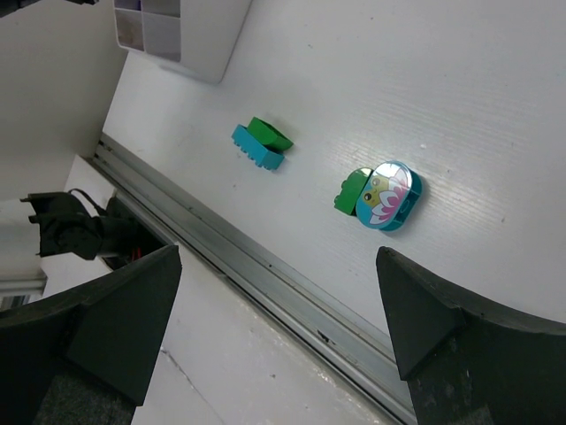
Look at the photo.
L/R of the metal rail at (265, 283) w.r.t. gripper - Left
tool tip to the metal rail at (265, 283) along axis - 120 millimeters
